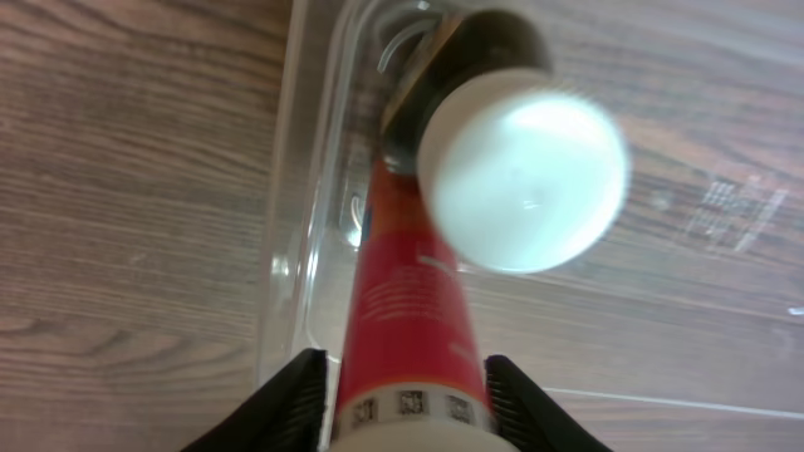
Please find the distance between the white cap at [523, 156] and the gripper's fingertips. roughly 2.4in
